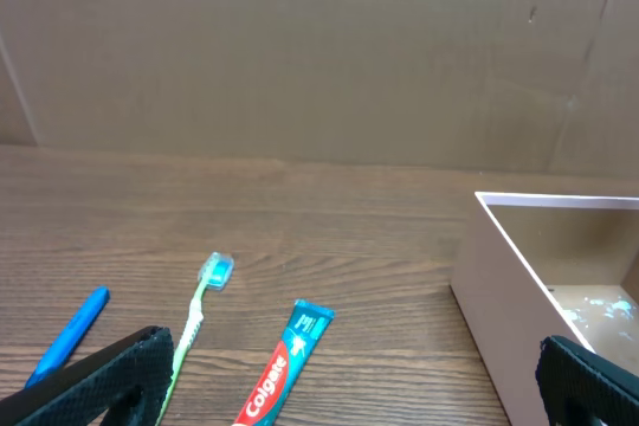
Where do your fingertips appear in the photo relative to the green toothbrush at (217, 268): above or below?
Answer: below
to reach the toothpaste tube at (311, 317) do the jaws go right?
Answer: no
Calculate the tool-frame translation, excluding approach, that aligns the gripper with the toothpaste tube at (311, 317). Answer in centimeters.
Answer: left 3.4 centimeters, then down 14.2 centimeters
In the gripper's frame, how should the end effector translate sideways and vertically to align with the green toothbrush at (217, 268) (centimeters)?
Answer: left 12.8 centimeters, then down 13.1 centimeters
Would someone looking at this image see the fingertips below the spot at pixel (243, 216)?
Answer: yes
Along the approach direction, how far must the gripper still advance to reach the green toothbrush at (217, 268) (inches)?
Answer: 9.0 inches
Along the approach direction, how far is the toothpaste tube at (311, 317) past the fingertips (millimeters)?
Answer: 175 millimeters
